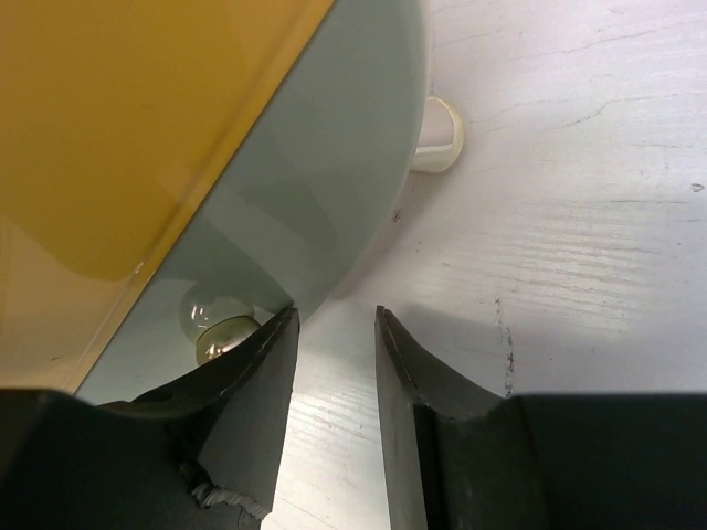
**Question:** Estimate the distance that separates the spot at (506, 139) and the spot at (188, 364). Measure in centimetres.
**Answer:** approximately 12.4 centimetres

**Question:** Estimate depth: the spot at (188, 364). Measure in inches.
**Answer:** approximately 5.1 inches

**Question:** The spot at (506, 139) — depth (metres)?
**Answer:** approximately 0.143 metres

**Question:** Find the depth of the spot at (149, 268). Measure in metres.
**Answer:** approximately 0.083 metres

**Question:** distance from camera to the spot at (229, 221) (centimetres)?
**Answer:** approximately 8.8 centimetres

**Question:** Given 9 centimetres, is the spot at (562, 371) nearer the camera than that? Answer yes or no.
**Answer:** no

